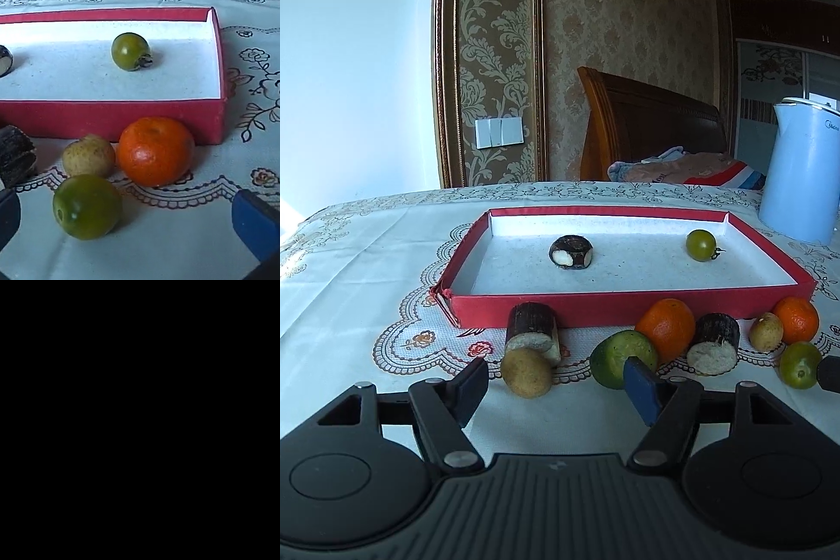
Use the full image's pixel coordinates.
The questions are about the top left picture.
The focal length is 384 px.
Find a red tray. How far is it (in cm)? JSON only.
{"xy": [86, 118], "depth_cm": 24.7}
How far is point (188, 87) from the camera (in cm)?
31.1
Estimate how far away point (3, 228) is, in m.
0.11
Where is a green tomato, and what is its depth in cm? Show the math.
Pixel: (130, 51)
Edge pixels: (123, 33), (136, 70)
Apparent size = √((136 - 123)² + (70 - 33)²) = 39 px
Real size ≈ 3.5 cm
Distance from the camera = focal length · real size / apparent size = 384 · 3.5 / 39 = 34.5 cm
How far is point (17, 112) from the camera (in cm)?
25.2
